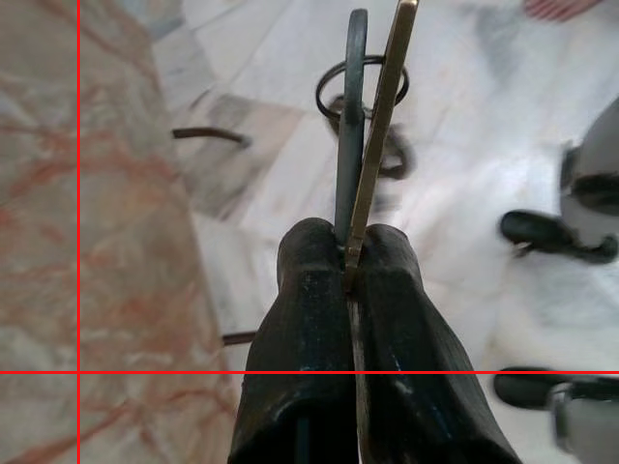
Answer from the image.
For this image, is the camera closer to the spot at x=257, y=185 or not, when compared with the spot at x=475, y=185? No
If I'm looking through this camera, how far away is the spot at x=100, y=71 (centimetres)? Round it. 59cm
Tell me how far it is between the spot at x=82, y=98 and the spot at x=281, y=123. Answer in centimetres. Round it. 45cm
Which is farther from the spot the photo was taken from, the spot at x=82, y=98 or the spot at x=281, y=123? The spot at x=281, y=123
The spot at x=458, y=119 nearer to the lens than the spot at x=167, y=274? No
